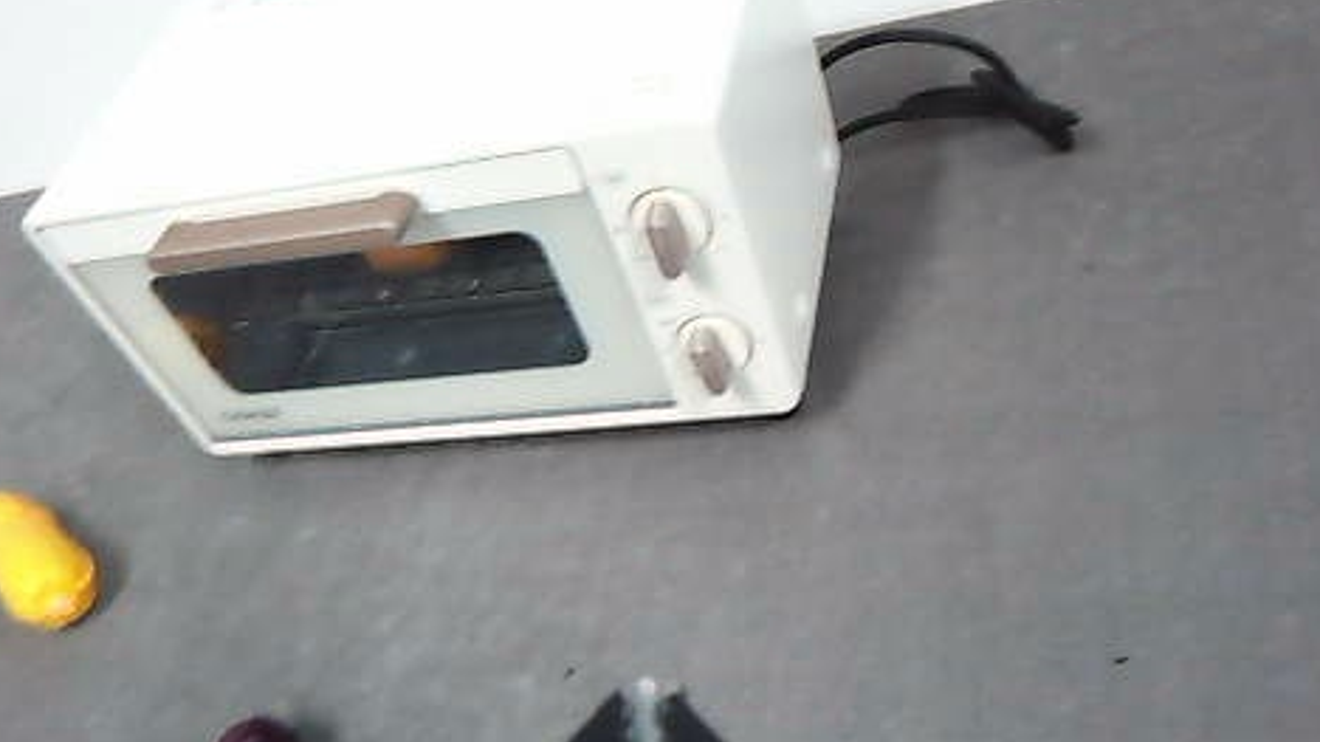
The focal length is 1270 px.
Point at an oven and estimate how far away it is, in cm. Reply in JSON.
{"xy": [469, 198], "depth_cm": 56.3}
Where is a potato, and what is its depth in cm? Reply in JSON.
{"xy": [401, 258], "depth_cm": 60.2}
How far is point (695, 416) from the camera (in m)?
0.647
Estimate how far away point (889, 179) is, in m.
0.773
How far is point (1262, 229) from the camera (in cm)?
65.8
